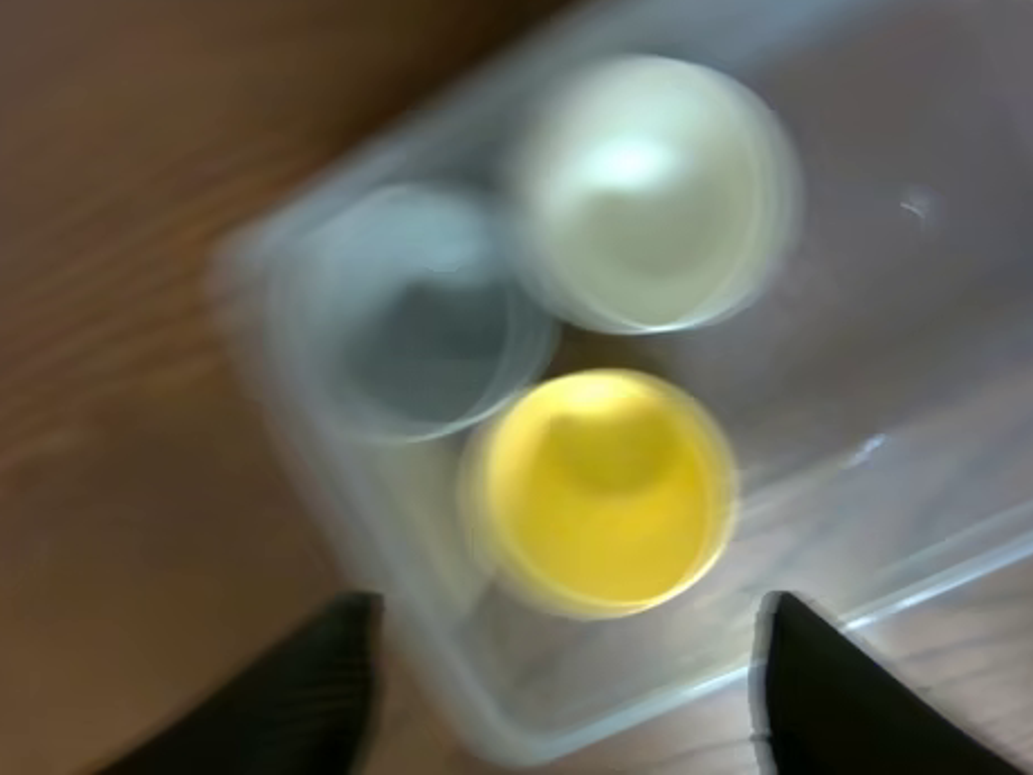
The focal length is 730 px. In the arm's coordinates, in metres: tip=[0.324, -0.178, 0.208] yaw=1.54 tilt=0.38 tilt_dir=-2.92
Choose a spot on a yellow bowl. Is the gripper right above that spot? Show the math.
Yellow bowl: at (602, 463)
Where the gripper would land: (598, 430)
Gap right in the picture ~ 0.002 m
Gap up in the picture ~ -0.013 m
Picture right, in the arm's axes = (cos(yaw), sin(yaw)) = (cos(1.54), sin(1.54)) = (0.031, 1.000)
Picture up, in the arm's axes = (-sin(yaw), cos(yaw)) = (-1.000, 0.031)
Move = gap right * picture right + gap up * picture up = 0.002 * (0.031, 1.000) + (-0.013) * (-1.000, 0.031) = (0.013, 0.002) m
New position = tip + move = (0.324, -0.178) + (0.013, 0.002) = (0.337, -0.176) m
Length of the move = sqrt(0.013**2 + 0.002**2) = 0.013 m
Lined up (within 0.02 m)? 0.013 < 0.02, so yes
